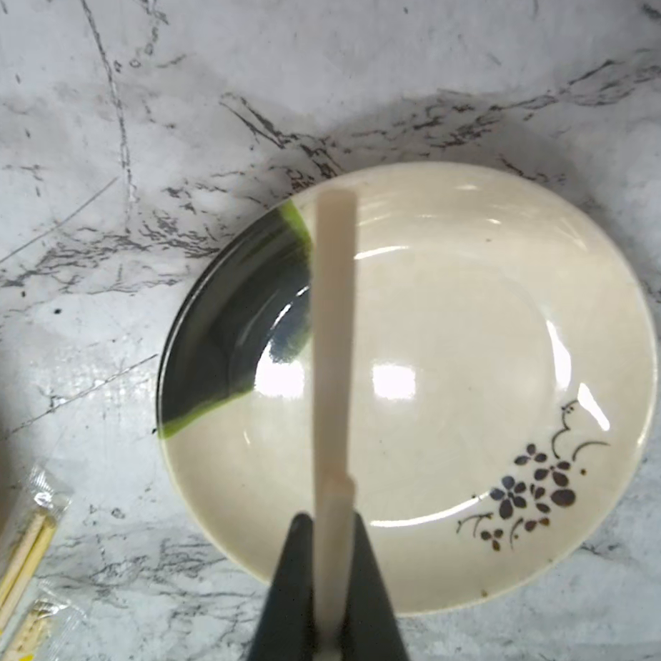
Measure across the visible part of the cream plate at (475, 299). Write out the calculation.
Actual size: about 15.0 cm
Edge pixels: (172, 325), (645, 440)
Apparent size = sqrt((645 - 172)^2 + (440 - 325)^2) = 487 px
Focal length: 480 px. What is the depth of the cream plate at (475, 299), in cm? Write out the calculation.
Distance from the camera = focal length * actual size / apparent size = 480 * 15.0 / 487 = 14.8 cm
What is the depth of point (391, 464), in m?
0.17
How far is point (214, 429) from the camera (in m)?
0.16
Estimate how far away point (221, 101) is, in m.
0.14
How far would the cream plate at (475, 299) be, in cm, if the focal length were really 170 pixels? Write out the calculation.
Distance from the camera = focal length * actual size / apparent size = 170 * 15.0 / 487 = 5.2 cm
